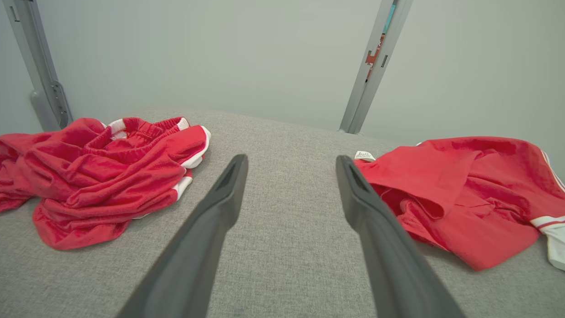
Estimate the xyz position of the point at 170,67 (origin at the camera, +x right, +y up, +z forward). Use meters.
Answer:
(-0.344, 0.284, 0.671)

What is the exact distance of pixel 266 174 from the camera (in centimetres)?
28.7

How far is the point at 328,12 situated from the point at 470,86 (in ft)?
1.659

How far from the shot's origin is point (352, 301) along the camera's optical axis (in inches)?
7.18

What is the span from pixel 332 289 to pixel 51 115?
921 millimetres

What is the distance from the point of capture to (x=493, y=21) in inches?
22.37

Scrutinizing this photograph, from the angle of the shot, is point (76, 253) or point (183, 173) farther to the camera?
point (183, 173)

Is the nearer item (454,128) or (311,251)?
(311,251)

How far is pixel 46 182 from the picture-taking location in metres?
0.177

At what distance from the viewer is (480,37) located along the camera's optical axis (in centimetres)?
59.2

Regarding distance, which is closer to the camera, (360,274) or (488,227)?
(360,274)

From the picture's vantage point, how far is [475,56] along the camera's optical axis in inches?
24.42

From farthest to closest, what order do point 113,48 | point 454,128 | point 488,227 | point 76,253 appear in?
point 454,128 > point 113,48 > point 488,227 > point 76,253

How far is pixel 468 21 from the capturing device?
57.3 centimetres

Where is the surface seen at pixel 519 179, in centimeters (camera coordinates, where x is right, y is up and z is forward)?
(41.2, -3.7, 36.4)

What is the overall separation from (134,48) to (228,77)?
0.288m

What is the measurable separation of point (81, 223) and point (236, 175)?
0.597 ft

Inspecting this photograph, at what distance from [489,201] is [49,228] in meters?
0.498

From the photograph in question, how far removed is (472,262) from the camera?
0.210 metres

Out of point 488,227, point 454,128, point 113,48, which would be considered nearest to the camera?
point 488,227

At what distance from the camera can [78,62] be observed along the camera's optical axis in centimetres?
66.7

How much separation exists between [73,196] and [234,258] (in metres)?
0.144

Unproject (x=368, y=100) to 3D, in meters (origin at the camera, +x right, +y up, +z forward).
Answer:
(0.280, 0.190, 0.711)
